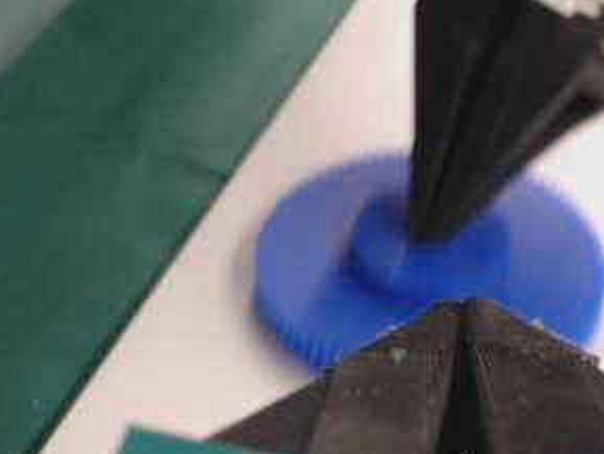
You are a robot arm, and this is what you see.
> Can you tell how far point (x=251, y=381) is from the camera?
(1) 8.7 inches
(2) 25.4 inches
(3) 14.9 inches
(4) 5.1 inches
3
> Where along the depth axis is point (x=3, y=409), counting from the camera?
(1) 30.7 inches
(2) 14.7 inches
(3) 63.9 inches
2
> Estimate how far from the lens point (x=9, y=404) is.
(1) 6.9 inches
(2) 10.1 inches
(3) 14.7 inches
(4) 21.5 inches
3
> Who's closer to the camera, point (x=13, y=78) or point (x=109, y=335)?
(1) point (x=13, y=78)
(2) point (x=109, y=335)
2
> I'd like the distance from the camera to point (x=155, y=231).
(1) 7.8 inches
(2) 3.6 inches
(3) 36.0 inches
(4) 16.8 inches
4
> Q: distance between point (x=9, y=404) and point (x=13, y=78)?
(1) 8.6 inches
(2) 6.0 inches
2
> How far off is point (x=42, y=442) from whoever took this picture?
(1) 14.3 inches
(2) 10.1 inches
1
